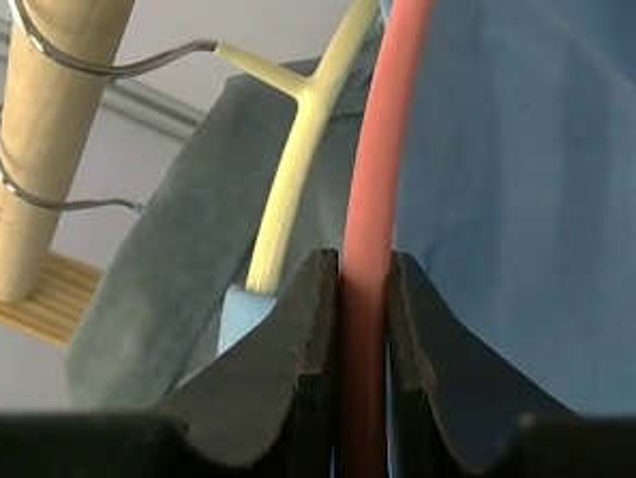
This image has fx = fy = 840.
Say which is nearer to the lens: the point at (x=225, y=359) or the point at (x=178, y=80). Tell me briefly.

That's the point at (x=225, y=359).

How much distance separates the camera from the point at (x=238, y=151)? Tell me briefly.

I'd say 0.297m.

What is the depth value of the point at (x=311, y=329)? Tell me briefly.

The depth is 0.109m.

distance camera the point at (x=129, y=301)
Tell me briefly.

Roughly 0.291m.

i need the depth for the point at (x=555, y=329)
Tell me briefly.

About 0.198m from the camera.

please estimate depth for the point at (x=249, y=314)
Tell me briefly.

About 0.203m.

